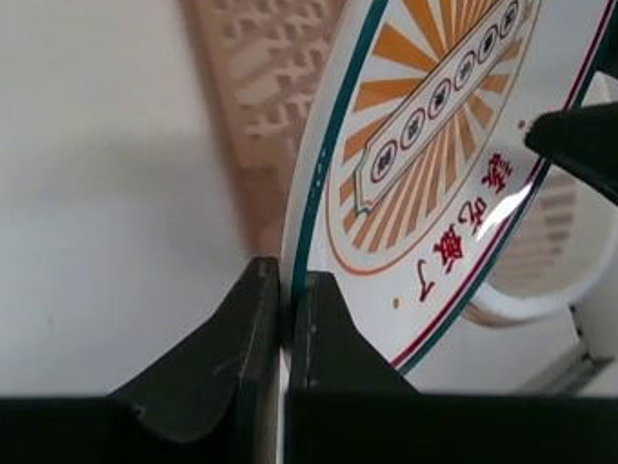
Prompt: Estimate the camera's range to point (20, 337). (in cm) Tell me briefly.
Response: 36.4 cm, roughly.

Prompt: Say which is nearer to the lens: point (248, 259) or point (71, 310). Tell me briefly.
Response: The nearer one is point (71, 310).

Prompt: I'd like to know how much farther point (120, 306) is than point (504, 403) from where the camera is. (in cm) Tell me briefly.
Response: 37.5 cm farther.

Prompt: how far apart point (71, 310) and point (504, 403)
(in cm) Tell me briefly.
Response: I get 38.0 cm.

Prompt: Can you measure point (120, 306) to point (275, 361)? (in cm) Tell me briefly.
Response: 31.5 cm

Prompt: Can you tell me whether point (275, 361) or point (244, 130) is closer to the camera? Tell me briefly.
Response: Closer: point (275, 361)

